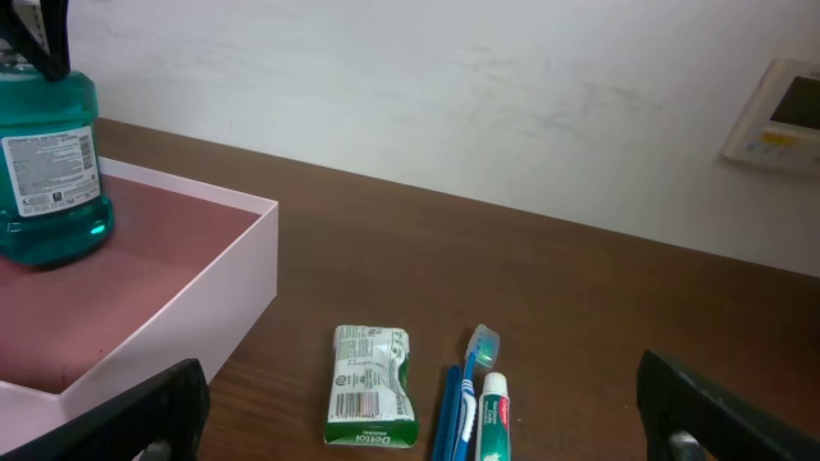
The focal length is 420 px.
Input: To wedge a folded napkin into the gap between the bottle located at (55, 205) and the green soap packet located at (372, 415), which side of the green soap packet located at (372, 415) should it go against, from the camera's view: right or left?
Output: Left
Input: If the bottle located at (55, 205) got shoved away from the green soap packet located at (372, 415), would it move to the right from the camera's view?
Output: No
